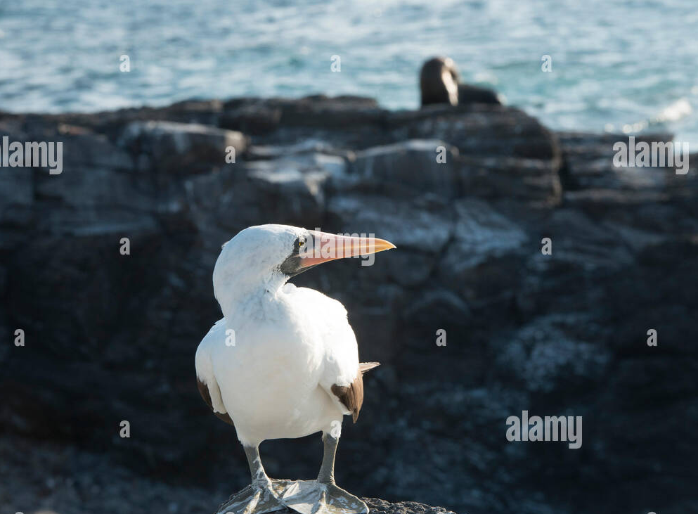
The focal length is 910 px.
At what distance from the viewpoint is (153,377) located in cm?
1443

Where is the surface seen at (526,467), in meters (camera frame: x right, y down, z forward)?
(2.65, 3.15, 13.62)

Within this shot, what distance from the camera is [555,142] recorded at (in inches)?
617

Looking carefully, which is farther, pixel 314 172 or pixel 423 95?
pixel 423 95

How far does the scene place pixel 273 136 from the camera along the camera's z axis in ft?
52.4

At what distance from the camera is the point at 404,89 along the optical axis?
2730 cm

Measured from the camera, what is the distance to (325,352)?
570 centimetres

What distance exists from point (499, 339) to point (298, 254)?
918 centimetres

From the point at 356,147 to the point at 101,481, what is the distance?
6842mm

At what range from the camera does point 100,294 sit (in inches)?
579

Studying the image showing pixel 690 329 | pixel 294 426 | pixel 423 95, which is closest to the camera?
pixel 294 426

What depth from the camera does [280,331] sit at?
5.32 meters

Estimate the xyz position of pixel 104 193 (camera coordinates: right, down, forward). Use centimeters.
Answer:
(-397, -104, 1478)

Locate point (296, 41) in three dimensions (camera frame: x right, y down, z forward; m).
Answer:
(-1.73, -7.17, 30.48)

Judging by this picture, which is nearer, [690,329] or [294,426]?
[294,426]

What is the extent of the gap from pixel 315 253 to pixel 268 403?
3.13 ft

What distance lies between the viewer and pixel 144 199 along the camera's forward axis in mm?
14757

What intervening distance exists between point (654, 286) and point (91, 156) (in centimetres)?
916

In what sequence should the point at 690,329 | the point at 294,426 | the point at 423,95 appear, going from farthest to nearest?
1. the point at 423,95
2. the point at 690,329
3. the point at 294,426

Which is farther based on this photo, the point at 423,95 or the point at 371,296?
the point at 423,95

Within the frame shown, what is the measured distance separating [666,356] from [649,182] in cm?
306

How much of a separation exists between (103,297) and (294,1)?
22.3m

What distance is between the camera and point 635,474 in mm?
13265
